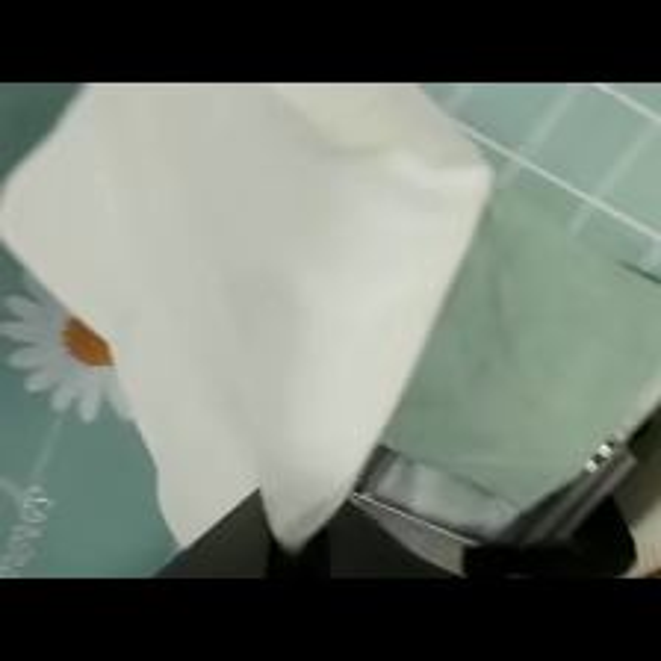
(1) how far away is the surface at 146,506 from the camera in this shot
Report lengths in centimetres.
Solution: 50.2 centimetres
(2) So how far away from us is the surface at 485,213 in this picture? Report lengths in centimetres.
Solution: 38.5 centimetres
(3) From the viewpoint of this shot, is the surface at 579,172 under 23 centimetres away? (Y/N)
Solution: N
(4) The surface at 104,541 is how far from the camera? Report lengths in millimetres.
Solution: 517 millimetres
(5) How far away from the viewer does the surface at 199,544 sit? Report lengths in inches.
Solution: 5.7 inches
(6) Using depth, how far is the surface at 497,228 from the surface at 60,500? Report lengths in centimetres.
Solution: 36.0 centimetres
